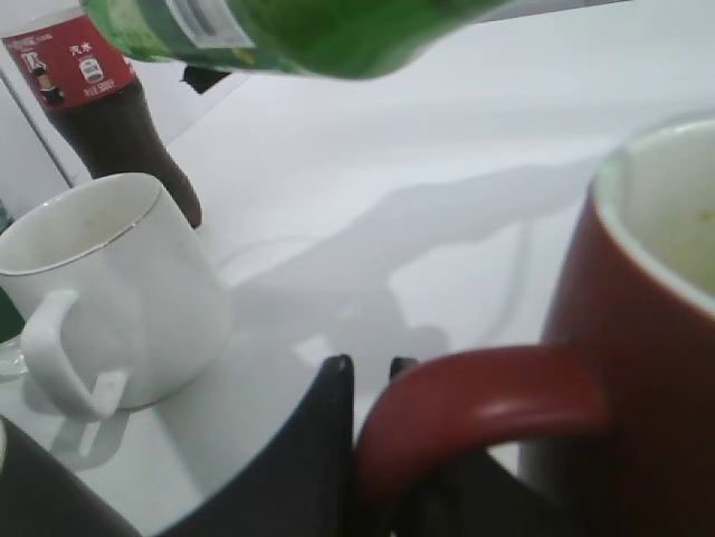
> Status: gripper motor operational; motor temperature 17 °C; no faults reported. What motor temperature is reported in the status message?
The reported motor temperature is 17 °C.
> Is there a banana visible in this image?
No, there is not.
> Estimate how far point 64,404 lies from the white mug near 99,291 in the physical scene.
~4.7 cm
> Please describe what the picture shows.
The picture shows a close view of several mugs on a white surface, with a dark bottle bearing a red label and a green object with a barcode above them.
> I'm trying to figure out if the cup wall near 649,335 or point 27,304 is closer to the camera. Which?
The cup wall near 649,335
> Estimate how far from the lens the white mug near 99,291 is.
~23.4 cm
